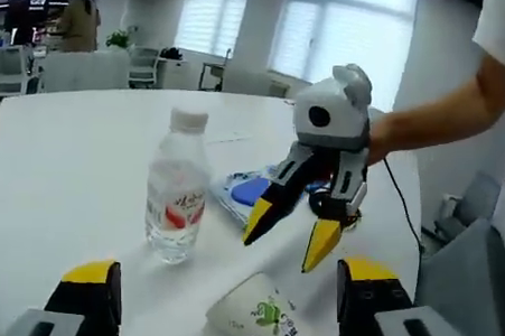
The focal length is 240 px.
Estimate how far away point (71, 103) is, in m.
0.66
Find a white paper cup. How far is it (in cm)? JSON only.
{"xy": [253, 314], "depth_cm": 16.0}
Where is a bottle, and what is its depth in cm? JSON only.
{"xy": [179, 173], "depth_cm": 20.3}
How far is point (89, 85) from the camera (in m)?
0.94
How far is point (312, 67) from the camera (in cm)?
258.3
